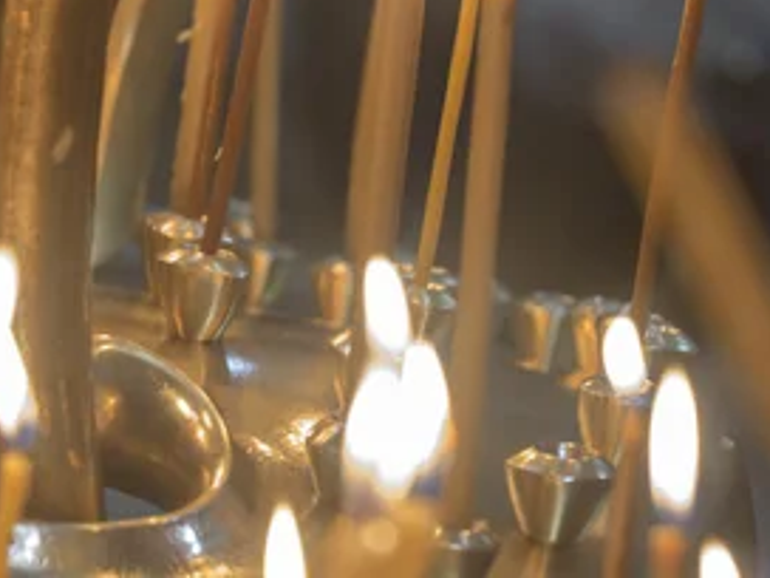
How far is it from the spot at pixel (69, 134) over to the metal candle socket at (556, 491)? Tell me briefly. 176 mm or so.
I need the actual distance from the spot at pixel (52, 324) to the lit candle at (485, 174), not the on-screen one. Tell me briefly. Roughly 133 mm.
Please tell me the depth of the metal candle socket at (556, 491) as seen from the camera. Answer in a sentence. Its depth is about 768 mm.
